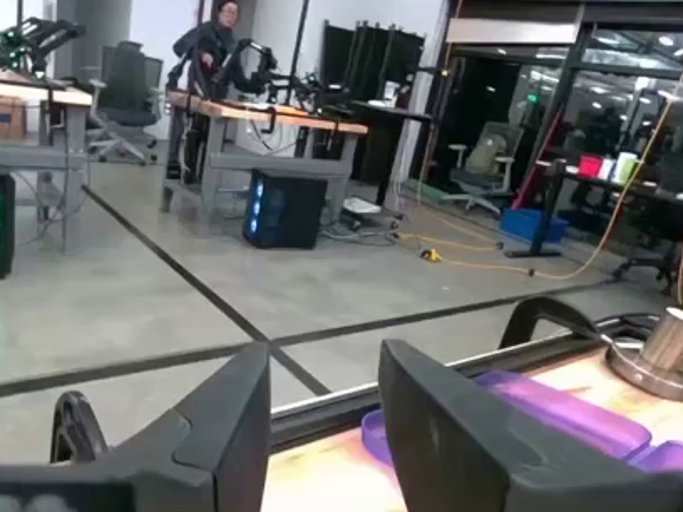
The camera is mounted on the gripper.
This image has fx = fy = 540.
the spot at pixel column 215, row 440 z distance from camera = 2.5 in
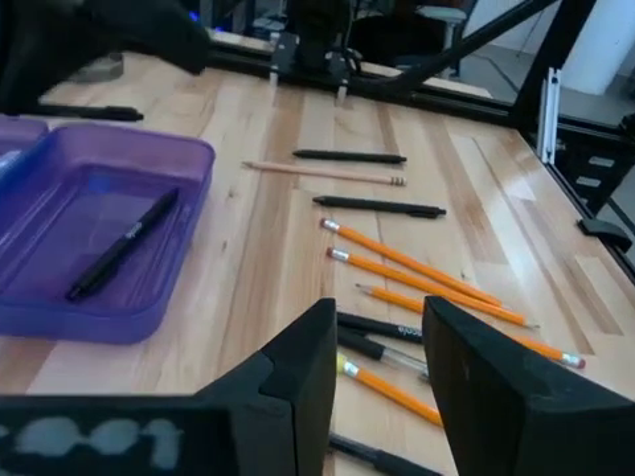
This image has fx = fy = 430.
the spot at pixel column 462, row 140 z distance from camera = 24.6 in
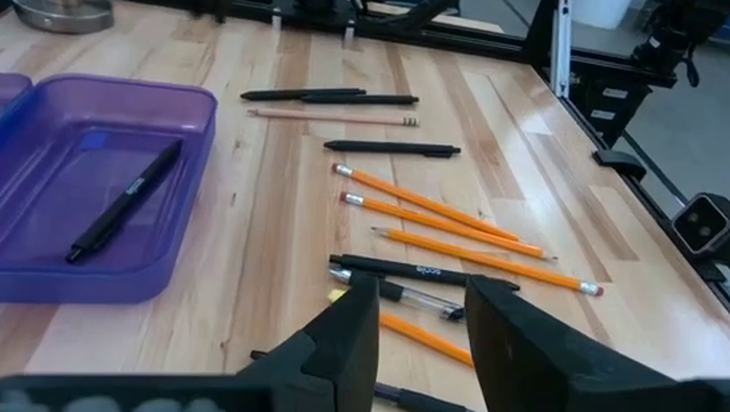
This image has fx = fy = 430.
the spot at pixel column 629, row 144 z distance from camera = 95.4 in
